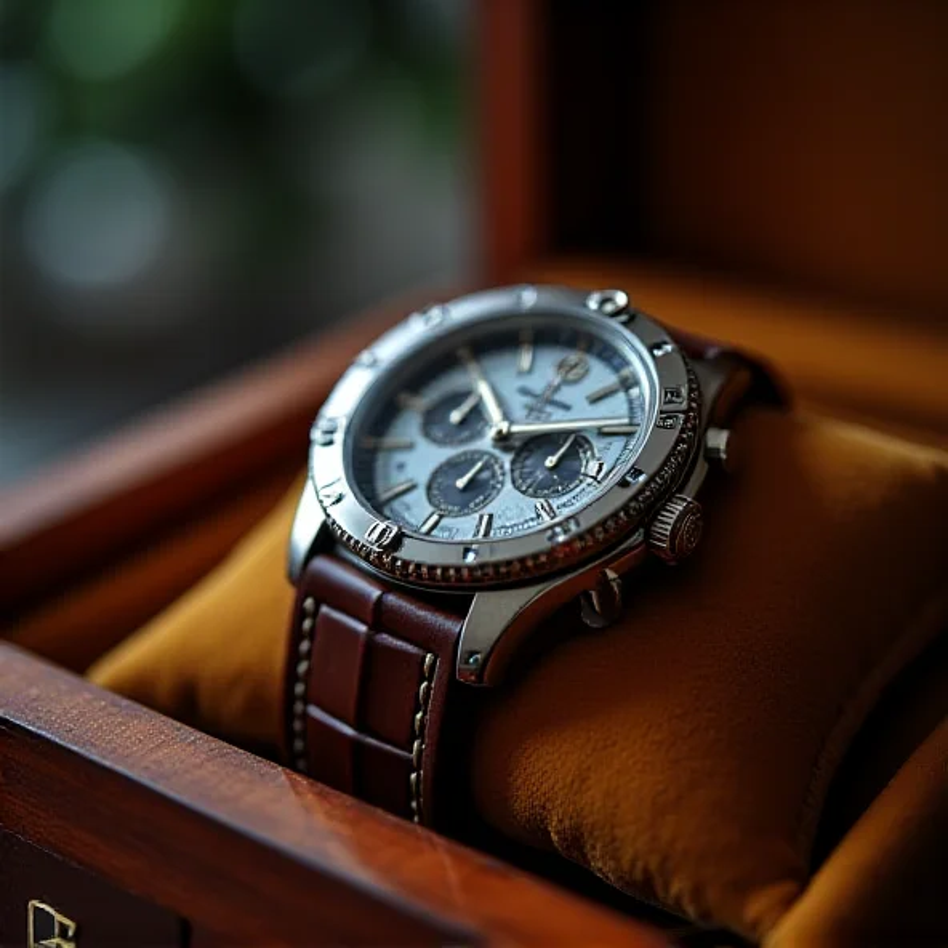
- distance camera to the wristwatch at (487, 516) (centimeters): 23
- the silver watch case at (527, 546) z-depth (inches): 9
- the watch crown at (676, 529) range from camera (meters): 0.22
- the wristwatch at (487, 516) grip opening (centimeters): 4
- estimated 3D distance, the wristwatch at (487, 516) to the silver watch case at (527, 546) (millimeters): 9
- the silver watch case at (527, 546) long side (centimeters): 4
